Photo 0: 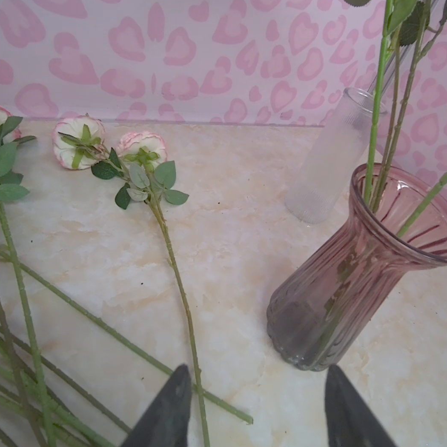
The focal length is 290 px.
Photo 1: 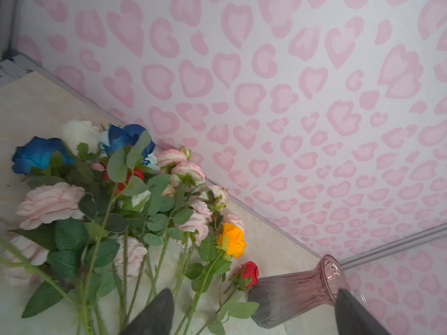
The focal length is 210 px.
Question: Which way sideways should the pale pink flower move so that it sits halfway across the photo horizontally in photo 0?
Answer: right

